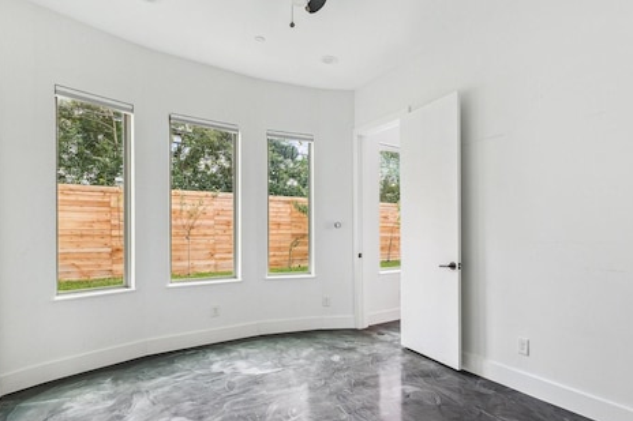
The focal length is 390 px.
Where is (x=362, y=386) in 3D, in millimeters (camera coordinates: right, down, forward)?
(364, 1378, 2935)

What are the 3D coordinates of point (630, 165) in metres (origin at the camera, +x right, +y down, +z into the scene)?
(1.87, -0.27, 2.16)

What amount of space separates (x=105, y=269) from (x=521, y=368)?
364 cm

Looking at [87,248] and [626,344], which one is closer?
[626,344]

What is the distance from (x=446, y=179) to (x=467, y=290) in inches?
38.8

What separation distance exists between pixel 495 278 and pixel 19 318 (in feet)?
12.1

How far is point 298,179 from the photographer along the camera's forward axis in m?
4.78

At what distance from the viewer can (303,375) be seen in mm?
3208

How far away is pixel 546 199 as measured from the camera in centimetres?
262

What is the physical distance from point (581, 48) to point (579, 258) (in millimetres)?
1378

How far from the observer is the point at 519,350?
2742 millimetres

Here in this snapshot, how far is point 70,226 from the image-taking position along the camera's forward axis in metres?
3.57

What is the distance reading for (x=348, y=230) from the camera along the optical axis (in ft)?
15.6

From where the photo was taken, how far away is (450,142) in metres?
3.29

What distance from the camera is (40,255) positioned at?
330 cm

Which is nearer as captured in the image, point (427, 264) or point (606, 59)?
point (606, 59)

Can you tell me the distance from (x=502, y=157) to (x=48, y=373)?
3987mm

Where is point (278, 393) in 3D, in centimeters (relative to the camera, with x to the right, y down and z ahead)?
(-27, 138, 288)

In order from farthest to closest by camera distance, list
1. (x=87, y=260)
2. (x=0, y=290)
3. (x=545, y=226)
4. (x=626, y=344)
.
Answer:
(x=87, y=260)
(x=0, y=290)
(x=545, y=226)
(x=626, y=344)

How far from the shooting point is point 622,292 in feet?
7.06

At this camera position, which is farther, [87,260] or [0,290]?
[87,260]

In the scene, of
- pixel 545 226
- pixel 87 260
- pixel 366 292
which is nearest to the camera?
pixel 545 226

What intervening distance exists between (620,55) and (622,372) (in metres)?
1.92
